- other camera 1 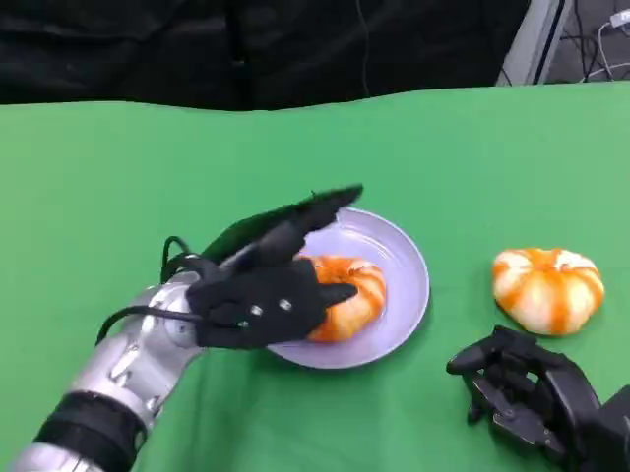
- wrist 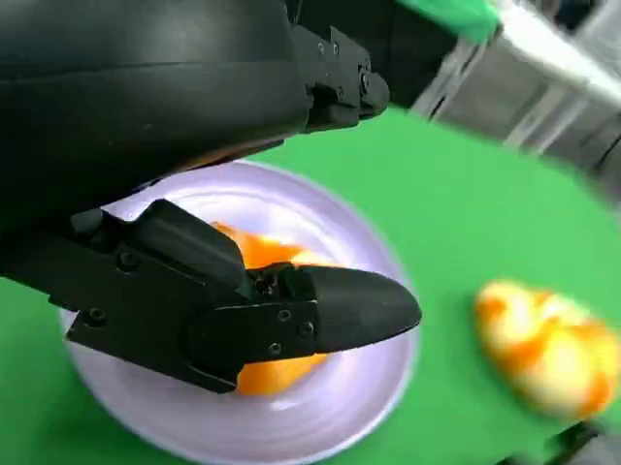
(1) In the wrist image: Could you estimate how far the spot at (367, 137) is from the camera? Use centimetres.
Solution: 42.9 centimeters
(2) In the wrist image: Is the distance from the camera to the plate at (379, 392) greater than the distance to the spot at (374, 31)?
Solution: No
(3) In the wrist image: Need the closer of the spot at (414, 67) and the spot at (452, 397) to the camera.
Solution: The spot at (452, 397)
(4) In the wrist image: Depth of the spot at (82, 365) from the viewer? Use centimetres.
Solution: 15.3 centimeters
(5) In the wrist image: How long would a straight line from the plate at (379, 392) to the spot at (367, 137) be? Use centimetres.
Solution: 30.0 centimeters
